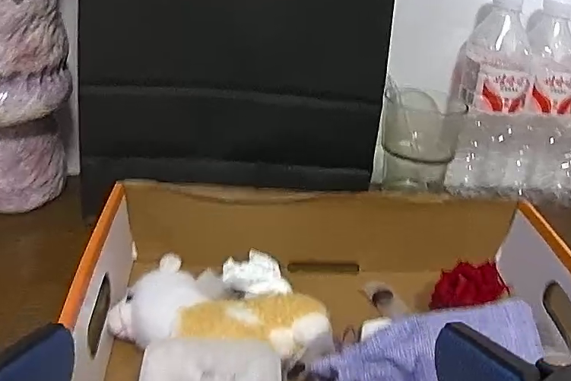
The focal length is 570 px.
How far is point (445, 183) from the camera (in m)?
0.587
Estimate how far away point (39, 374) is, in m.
0.116
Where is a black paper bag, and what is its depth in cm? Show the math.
Position in the image: (236, 20)
Edge pixels: (77, 28), (391, 35)
Size in the image = sqrt((391 - 77)^2 + (35 - 28)^2) = 314 px
Physical size ≈ 25.4 cm
Distance from the camera = focal length * physical size / size in the image = 570 * 25.4 / 314 = 46.1 cm
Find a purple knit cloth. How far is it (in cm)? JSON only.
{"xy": [410, 363], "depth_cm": 29.6}
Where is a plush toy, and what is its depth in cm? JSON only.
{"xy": [227, 317], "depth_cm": 31.8}
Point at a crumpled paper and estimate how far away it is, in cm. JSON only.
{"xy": [254, 272], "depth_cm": 38.8}
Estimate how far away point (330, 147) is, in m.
0.485
